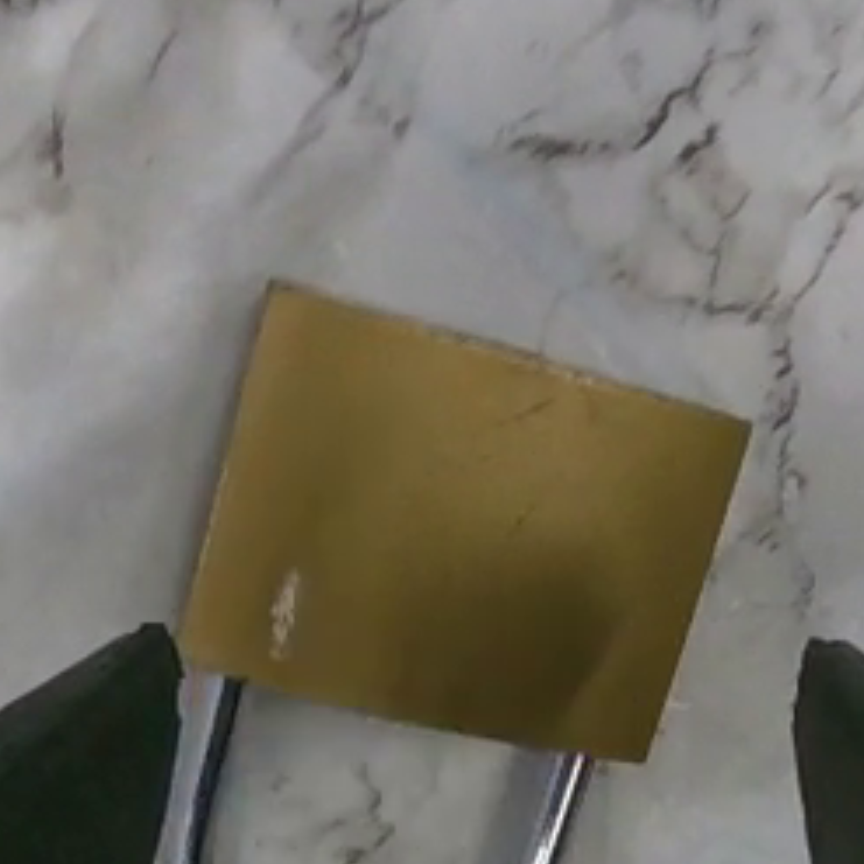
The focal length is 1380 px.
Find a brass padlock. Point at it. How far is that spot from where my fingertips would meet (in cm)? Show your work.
Where the fingertips would meet: at (485, 672), depth ≈ 14.9 cm
Brass padlock: at (459, 526), depth ≈ 17.4 cm
Forward = object depth − fingertip depth = 17.4 − 14.9 = 2.5 cm
Right of the fingertips ≈ -0.4 cm
Down from the fingertips ≈ -1.5 cm
Straight-line distance = √(forward² + right² + down²) = √(2.5² + (-0.4)² + (-1.5)²) = 2.9 cm
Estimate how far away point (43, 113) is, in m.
0.171
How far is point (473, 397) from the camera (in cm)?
17.1
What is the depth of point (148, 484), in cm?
18.2
